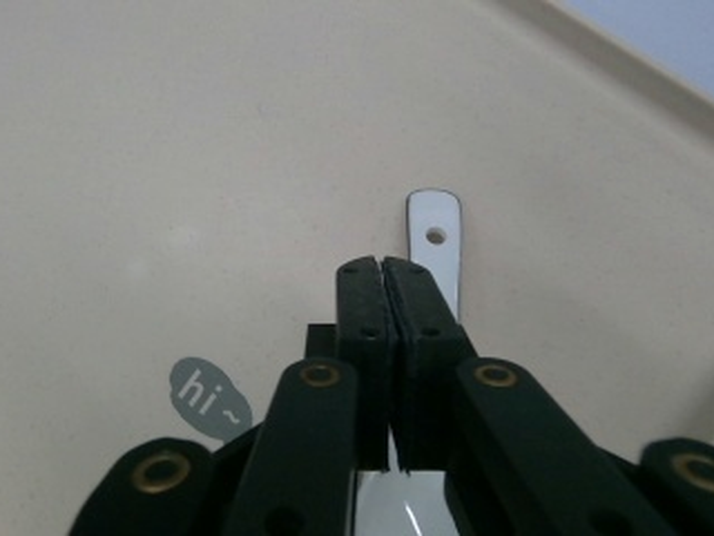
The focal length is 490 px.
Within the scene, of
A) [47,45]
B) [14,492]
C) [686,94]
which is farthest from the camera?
[47,45]

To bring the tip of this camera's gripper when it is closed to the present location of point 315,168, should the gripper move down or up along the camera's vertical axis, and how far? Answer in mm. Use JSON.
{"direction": "up", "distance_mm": 41}

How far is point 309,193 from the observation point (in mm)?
167

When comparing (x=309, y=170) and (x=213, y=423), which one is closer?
(x=213, y=423)

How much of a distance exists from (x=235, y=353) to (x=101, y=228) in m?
0.067

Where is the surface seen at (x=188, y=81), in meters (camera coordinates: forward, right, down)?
(0.181, -0.064, -0.071)

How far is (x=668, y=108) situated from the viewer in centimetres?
16.8

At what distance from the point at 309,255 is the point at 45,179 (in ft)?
0.337

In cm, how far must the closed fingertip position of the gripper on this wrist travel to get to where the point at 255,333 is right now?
5.7

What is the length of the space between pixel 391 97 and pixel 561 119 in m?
0.060

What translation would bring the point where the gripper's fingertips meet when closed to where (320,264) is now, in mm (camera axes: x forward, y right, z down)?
(47, -17, -8)

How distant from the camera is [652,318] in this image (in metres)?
0.151

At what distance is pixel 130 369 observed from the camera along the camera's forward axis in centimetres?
15.2

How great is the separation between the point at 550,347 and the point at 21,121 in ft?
0.676

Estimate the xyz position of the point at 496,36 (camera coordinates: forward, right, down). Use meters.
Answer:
(0.181, 0.052, -0.086)

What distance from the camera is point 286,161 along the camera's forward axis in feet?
0.559

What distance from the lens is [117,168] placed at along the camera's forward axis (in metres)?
0.172

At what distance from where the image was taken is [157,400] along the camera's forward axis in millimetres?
149

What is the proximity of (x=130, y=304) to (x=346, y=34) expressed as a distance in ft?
0.415

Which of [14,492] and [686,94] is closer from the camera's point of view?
[14,492]

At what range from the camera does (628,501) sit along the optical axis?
4.9cm

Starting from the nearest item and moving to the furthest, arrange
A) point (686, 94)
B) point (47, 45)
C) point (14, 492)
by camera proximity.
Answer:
1. point (14, 492)
2. point (686, 94)
3. point (47, 45)

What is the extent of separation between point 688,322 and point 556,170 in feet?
0.202

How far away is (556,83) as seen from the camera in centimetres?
17.5

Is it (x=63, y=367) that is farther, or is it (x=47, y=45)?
(x=47, y=45)

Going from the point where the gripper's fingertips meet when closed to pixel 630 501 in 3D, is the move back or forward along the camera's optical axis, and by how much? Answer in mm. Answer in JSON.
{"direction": "back", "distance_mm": 63}

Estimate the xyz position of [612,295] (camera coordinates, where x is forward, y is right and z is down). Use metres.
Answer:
(0.153, 0.079, 0.009)
